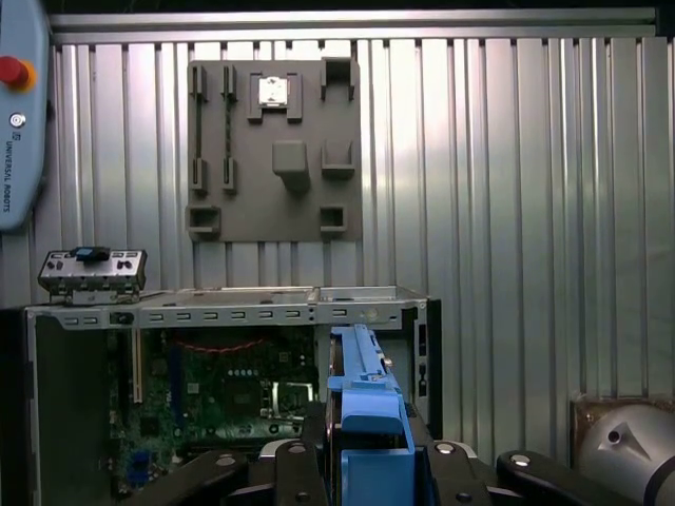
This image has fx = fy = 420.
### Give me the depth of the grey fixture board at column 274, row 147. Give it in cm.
about 36.3 cm

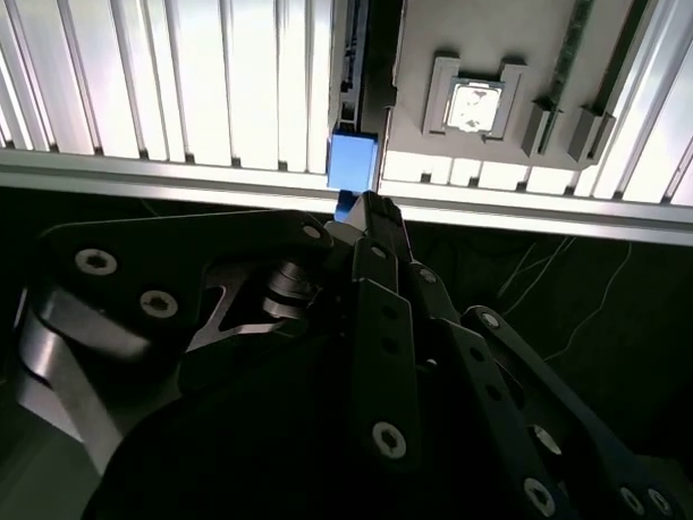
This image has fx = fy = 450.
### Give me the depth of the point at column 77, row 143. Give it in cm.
about 37.3 cm

